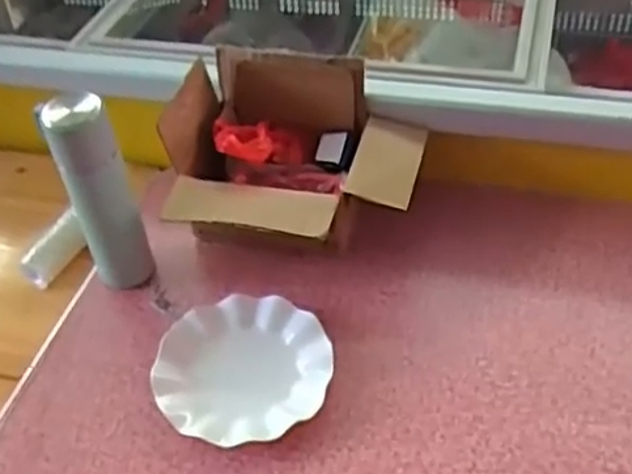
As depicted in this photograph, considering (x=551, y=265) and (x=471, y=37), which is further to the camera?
(x=471, y=37)

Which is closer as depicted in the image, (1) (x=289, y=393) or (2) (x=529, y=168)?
(1) (x=289, y=393)

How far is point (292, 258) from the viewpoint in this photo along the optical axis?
906mm

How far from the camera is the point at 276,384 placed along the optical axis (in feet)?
2.578

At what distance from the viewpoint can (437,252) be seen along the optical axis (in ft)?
2.937

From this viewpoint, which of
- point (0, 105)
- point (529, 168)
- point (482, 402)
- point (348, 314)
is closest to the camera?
point (482, 402)

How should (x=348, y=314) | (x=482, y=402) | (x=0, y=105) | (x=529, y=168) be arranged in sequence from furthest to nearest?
(x=0, y=105) → (x=529, y=168) → (x=348, y=314) → (x=482, y=402)

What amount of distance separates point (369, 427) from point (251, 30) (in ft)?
3.187

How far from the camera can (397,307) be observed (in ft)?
2.803

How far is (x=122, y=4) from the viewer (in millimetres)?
1062

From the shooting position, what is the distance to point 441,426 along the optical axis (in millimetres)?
751

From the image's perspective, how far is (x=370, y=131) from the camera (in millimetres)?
911

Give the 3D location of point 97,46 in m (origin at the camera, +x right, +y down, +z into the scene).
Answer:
(-0.286, -0.250, 1.006)

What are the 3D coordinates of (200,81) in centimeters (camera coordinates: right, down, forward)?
(-13.6, -18.3, 90.8)

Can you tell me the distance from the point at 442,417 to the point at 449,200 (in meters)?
0.270

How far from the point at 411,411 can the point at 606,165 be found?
0.395 meters

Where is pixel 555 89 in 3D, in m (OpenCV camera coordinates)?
(0.283, -0.174, 0.917)

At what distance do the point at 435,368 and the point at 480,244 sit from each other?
0.580ft

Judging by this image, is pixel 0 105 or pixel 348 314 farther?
pixel 0 105

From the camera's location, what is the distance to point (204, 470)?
2.395ft

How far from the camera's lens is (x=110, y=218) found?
81.0 centimetres

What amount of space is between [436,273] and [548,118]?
23.0cm

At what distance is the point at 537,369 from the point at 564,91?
13.35 inches
